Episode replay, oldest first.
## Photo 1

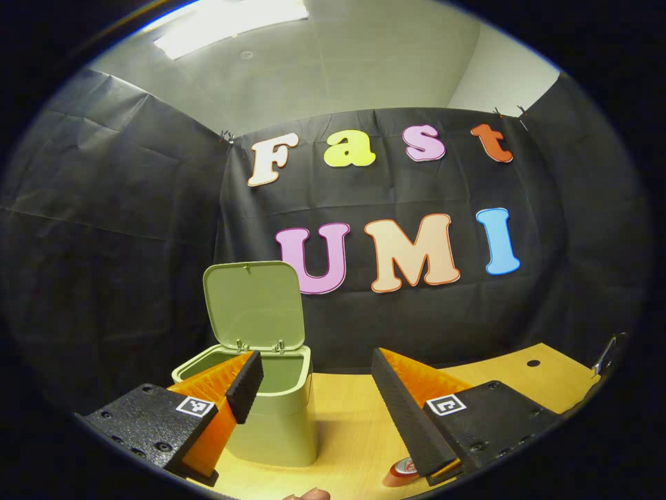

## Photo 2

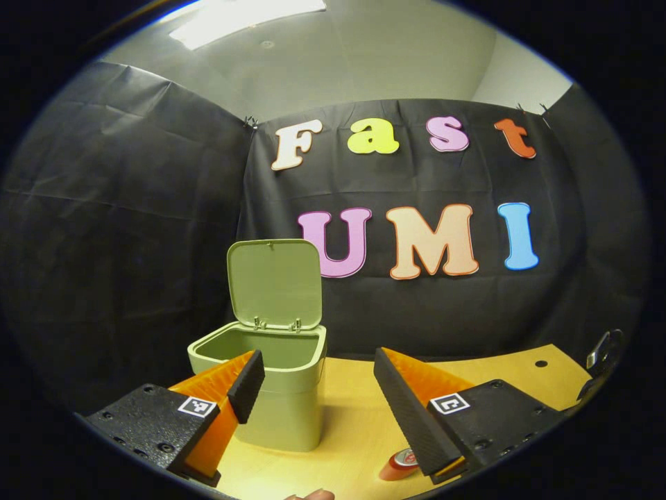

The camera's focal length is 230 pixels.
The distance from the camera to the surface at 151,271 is 538 mm.
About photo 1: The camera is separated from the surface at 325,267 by 836 mm.
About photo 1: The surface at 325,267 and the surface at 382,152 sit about 595 mm from each other.
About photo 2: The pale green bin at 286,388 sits 219 mm from the camera.
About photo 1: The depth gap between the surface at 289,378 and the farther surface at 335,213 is 467 mm.
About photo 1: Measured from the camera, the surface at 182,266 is 712 mm away.
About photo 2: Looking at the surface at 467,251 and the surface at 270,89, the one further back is the surface at 270,89.
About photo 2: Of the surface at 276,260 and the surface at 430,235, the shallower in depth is the surface at 276,260.
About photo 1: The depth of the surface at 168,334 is 588 mm.
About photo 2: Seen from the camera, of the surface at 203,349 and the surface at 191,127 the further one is the surface at 191,127.
